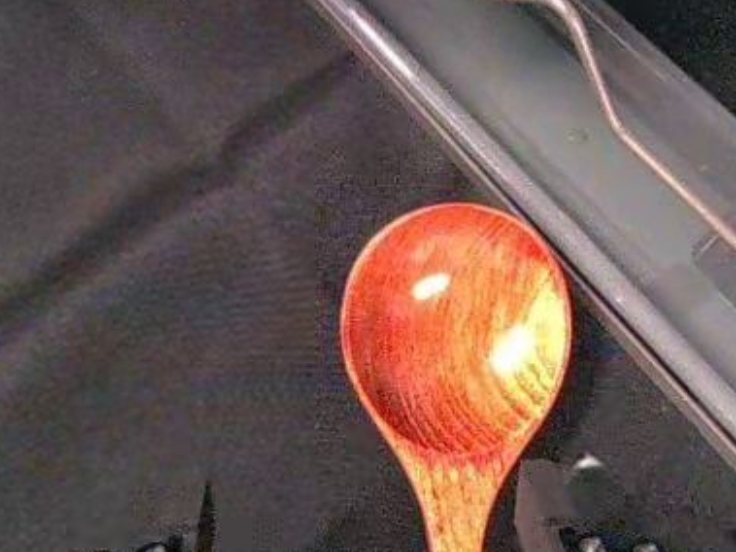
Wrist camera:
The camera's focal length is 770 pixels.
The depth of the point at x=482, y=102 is 23.5 cm.
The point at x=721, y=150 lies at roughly 23.7 cm from the camera.
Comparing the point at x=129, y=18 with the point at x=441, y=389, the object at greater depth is the point at x=129, y=18.
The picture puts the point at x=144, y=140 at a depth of 24.5 cm.
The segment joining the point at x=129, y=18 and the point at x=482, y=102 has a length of 12.7 cm.
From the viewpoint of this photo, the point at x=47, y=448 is 21.7 cm away.
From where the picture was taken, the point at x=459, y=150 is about 23.5 cm away.
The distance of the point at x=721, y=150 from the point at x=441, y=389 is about 11.4 cm.
